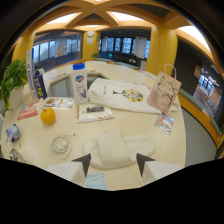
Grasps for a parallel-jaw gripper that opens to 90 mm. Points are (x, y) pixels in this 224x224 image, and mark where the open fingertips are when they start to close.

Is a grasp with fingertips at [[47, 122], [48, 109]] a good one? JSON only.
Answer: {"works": true}

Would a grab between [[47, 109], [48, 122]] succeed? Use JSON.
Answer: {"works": true}

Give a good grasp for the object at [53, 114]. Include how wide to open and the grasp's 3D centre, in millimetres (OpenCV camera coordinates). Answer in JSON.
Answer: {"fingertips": [[39, 118], [55, 111]], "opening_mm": 87, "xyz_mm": [-273, 9, 294]}

